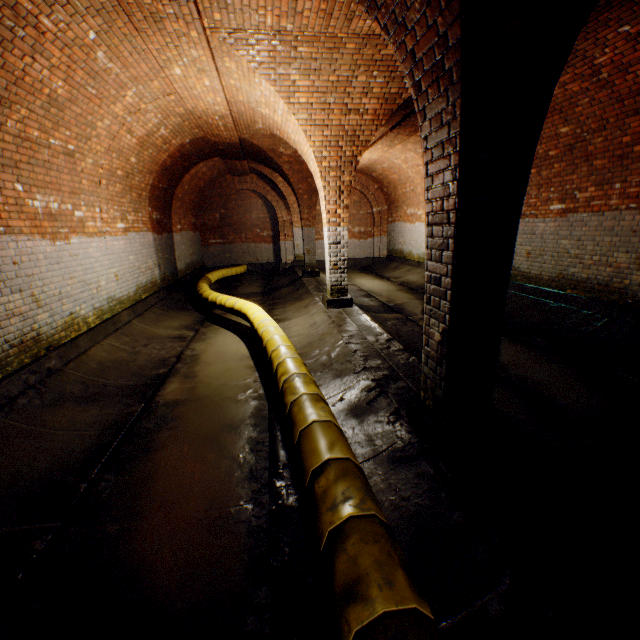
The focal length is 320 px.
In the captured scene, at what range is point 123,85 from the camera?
16.9ft

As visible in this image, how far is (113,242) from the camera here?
6.84 meters

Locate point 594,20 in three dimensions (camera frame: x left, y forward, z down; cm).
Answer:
(-369, 430, -403)

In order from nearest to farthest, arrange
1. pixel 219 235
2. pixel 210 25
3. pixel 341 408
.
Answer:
pixel 341 408, pixel 210 25, pixel 219 235

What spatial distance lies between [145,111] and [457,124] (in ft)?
21.6

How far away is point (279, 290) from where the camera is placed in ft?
38.0

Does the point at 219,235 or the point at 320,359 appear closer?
the point at 320,359

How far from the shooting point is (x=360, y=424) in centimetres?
334

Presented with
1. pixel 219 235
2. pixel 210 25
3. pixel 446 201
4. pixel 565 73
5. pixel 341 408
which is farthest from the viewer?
pixel 219 235

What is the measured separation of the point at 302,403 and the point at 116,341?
4.72 metres

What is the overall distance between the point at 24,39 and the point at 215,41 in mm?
2166

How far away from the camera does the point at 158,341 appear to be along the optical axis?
657cm

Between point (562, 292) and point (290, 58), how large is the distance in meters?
6.98

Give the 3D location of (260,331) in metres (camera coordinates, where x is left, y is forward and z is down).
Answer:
(1.01, 5.45, 0.20)

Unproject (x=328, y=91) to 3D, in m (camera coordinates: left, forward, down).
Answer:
(-0.14, 5.37, -3.84)

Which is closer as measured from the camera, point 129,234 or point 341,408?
point 341,408

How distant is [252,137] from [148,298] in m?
5.34

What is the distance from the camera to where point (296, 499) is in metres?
2.66

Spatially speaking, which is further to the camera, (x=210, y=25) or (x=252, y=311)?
(x=252, y=311)

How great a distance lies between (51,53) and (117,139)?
2.48 meters

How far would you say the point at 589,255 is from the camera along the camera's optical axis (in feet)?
20.9

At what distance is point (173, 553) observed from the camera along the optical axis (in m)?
2.40

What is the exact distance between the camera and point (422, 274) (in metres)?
12.6
